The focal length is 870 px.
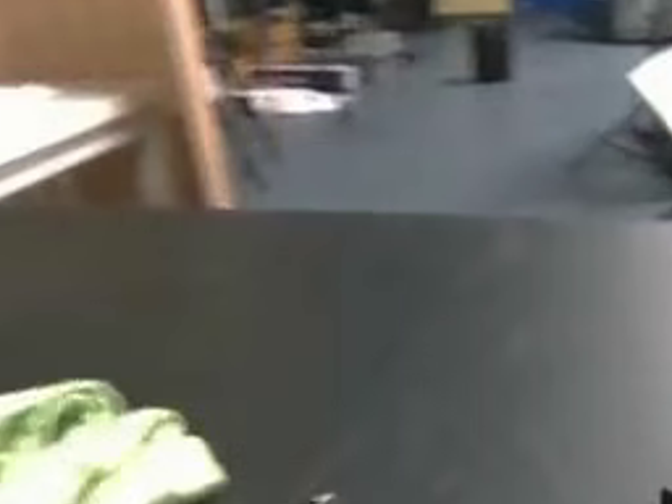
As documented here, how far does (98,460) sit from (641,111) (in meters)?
3.772

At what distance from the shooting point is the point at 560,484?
0.327 metres

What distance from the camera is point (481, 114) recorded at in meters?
4.555

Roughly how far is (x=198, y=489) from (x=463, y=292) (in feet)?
0.700

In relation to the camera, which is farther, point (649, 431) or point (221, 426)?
point (221, 426)

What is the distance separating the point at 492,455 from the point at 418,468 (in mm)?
32

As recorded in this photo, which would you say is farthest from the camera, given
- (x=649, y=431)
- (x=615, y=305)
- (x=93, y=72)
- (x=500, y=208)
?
(x=500, y=208)

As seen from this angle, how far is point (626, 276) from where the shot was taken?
49.6 centimetres

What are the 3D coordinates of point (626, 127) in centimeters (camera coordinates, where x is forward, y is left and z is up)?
(378.1, -130.5, 56.2)

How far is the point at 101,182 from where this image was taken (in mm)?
1386

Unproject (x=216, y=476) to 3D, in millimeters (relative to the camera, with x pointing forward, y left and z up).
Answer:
(358, 48, -92)

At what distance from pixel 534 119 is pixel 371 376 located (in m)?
4.146

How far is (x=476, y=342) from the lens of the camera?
0.445 m

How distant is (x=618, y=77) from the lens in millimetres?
5050

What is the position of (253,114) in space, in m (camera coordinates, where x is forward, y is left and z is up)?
(4.660, 0.408, 0.709)

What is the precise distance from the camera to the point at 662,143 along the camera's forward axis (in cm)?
343.6

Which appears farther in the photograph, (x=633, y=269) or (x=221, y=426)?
(x=633, y=269)

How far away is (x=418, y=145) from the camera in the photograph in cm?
411.0

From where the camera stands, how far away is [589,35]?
21.589ft

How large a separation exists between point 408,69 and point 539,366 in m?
5.679

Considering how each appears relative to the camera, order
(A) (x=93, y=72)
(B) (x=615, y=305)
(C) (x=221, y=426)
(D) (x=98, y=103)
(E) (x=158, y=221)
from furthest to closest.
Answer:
1. (A) (x=93, y=72)
2. (D) (x=98, y=103)
3. (E) (x=158, y=221)
4. (B) (x=615, y=305)
5. (C) (x=221, y=426)

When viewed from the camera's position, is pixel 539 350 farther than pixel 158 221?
No

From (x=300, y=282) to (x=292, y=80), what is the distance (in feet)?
16.504
